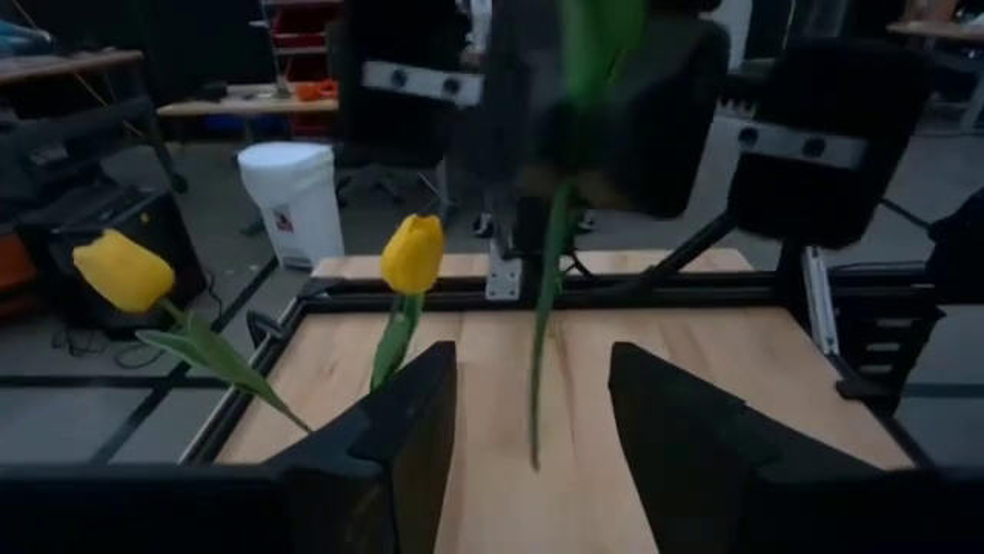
Is the yellow tulip near (128, 274) at a distance of less than 0.6 m from the tips of the gripper fingers?
Answer: yes
Which direction, left or right, aligns the end effector with the leaf near (231, 367)?
Answer: I'd say left.
How far ahead of the fingertips, in the direction they point, is the leaf near (231, 367)?
Answer: 0.185 m in the pointing direction.
